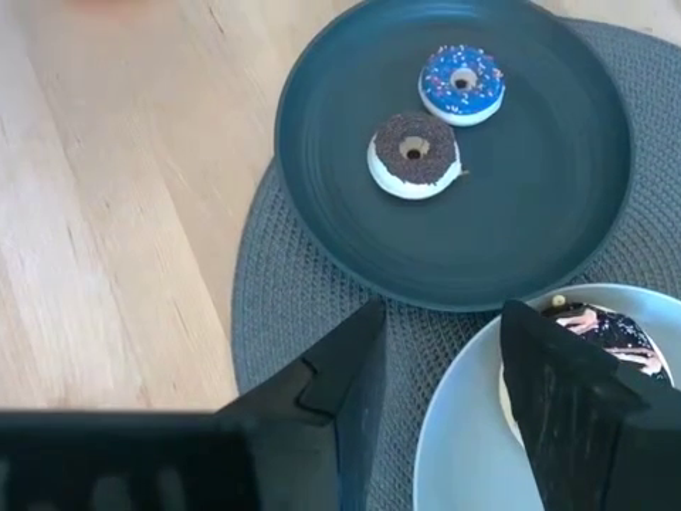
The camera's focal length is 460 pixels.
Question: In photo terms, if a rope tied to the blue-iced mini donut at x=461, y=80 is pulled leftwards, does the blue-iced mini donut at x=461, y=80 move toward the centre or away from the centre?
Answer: toward the centre

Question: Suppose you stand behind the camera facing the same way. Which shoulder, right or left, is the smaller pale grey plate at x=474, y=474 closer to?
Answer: right

